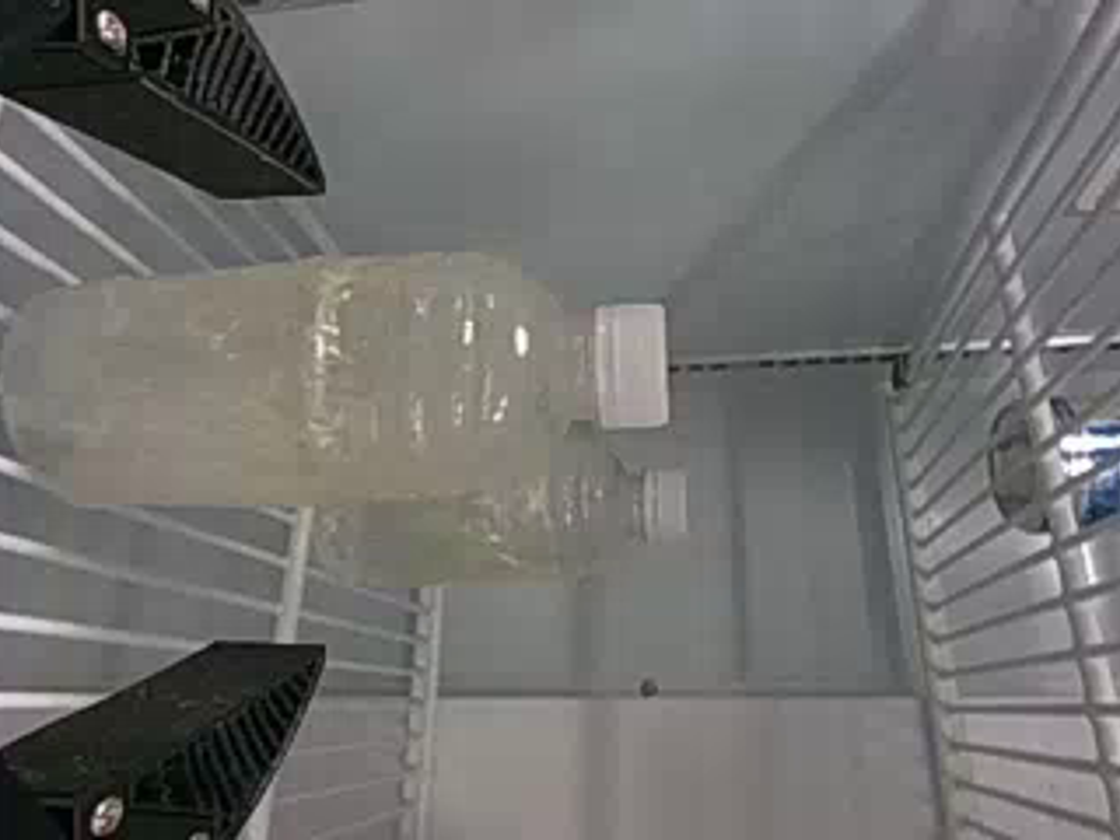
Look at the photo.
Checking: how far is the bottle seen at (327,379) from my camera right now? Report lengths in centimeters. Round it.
16cm.
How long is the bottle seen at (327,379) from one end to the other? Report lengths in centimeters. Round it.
15cm.
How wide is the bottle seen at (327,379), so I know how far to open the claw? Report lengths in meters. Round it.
0.06m.
